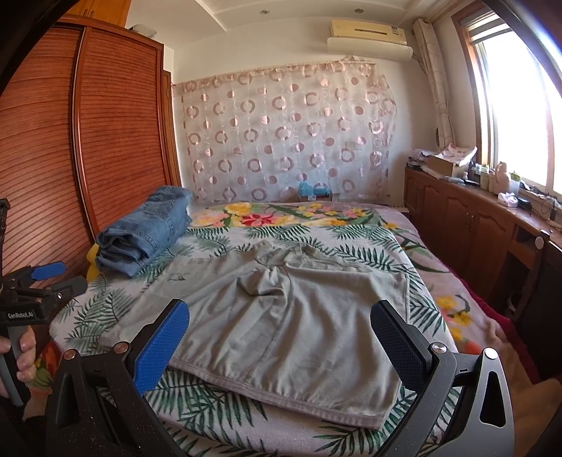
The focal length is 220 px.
What's the camera's distance to the spot at pixel column 405, row 303? A rough figure will do.
24 centimetres.
What's the camera's distance to the spot at pixel column 448, row 178? A rough figure will do.
119 centimetres.
What's the camera's distance to the spot at pixel column 158, row 334? A rough figure will do.
7 centimetres.
What's the camera's distance to the spot at pixel column 446, row 322? A rough figure will do.
43 centimetres.
